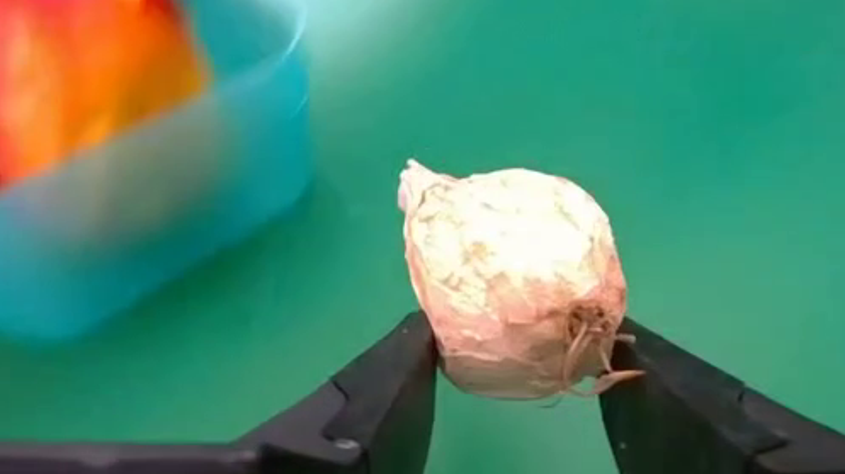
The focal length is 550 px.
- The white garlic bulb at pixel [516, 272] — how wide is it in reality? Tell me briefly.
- Approximately 0.03 m.
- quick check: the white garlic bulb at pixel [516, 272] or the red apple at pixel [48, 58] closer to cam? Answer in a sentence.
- The white garlic bulb is closer to the camera.
